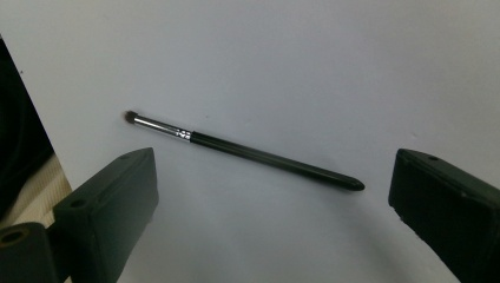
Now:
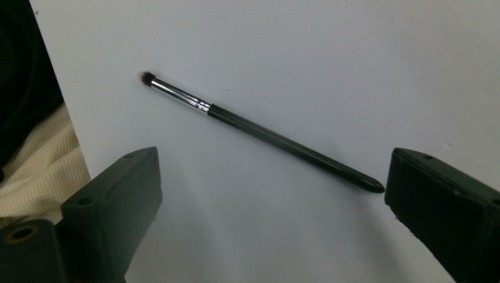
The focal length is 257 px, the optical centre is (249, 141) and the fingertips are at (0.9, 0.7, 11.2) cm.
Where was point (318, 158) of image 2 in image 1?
[298, 166]
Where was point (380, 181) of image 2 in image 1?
[359, 179]
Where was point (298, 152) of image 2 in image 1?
[279, 163]
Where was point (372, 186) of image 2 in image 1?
[353, 185]
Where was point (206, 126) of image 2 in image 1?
[190, 153]
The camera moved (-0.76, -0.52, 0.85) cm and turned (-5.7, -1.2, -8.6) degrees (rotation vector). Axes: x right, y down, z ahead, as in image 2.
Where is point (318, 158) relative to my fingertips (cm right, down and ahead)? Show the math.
Same point in image 1: (298, 166)
Lens distortion: small
Without the rotation = (298, 166) rotated by (5.7, 1.2, 8.6) degrees = (301, 148)
Shift in x = 301 - 318 = -17 px
Pixels from centre = 301 - 249 = 52 px
Depth = (focal length * move right - pixels from centre * move ahead) / shift = (257 * (-0.76) - 52 * 0.85) / (-17) = (-195.32 - 44.2) / (-17) = -239.52 / (-17) = 14.1 cm
Right of the camera = (x - centre x) * depth / focal length = (318 - 249) * 14.1 / 257 = 3.8 cm
Down from the camera = (y - centre y) * depth / focal length = (158 - 141) * 14.1 / 257 = 0.9 cm
From the fingertips = (right, down, depth) - fingertips = (3.8, 0.9, 14.1) - (0.9, 0.7, 11.2) = (2.9, 0.2, 2.9) cm
Would the fingertips close on that exact spot? no
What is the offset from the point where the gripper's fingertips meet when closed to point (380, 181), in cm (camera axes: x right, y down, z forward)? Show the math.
Same point in image 1: (359, 179)
Lens distortion: small
Without the rotation = (359, 179) rotated by (5.7, 1.2, 8.6) degrees = (359, 170)
Shift in x = 359 - 380 = -21 px
Pixels from centre = 359 - 249 = 110 px
Depth = (focal length * move right - pixels from centre * move ahead) / shift = (257 * (-0.76) - 110 * 0.85) / (-21) = (-195.32 - 93.5) / (-21) = -288.82 / (-21) = 13.8 cm
Right of the camera = (x - centre x) * depth / focal length = (380 - 249) * 13.8 / 257 = 7.0 cm
Down from the camera = (y - centre y) * depth / focal length = (181 - 141) * 13.8 / 257 = 2.1 cm
From the fingertips = (right, down, depth) - fingertips = (7.0, 2.1, 13.8) - (0.9, 0.7, 11.2) = (6.1, 1.4, 2.6) cm
Would the fingertips close on that exact spot? no
